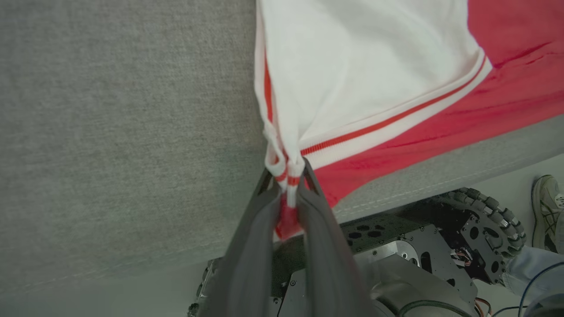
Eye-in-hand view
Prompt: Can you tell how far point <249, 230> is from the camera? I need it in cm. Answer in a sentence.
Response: The distance between the lens and point <249, 230> is 6.5 cm.

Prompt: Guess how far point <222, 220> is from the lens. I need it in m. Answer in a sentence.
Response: Point <222, 220> appears at a camera distance of 0.117 m.

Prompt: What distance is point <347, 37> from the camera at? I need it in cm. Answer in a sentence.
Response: The range from the camera to point <347, 37> is 11.6 cm.

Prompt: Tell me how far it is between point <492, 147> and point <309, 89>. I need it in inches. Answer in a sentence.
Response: Measured point to point, point <492, 147> and point <309, 89> are 6.9 in apart.

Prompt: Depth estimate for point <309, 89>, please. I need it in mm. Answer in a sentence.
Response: The range from the camera to point <309, 89> is 114 mm.

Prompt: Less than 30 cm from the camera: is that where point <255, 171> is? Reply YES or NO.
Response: YES

